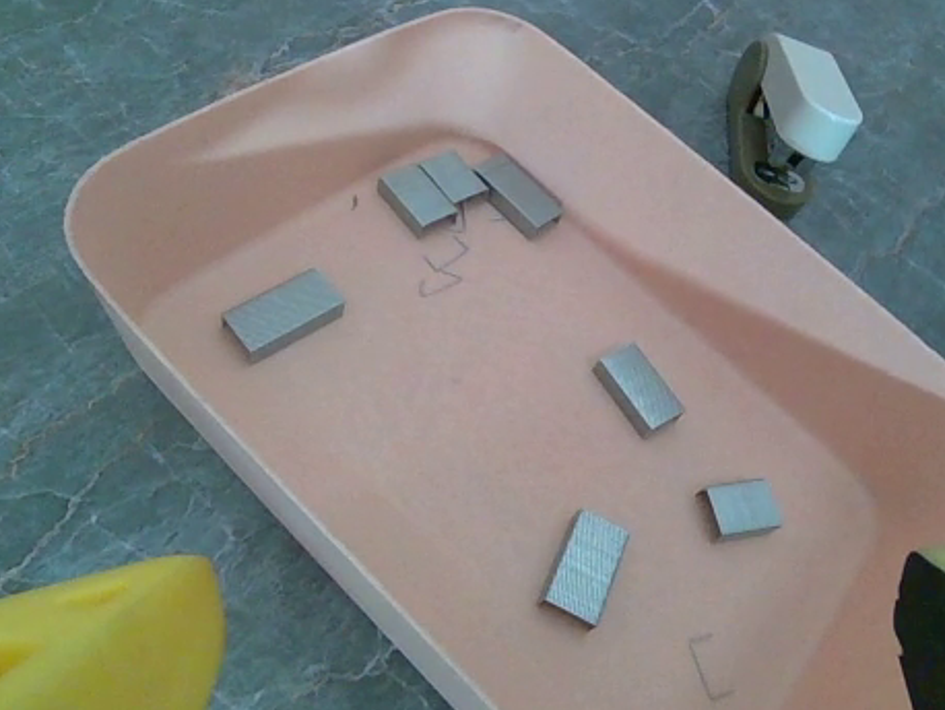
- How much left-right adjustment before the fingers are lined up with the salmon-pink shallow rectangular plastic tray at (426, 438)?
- 3.1 cm to the left.
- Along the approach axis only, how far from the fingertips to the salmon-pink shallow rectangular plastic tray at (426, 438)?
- Approximately 8.5 cm.
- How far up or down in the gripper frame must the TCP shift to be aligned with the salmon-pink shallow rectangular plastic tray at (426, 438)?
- 4.0 cm down.
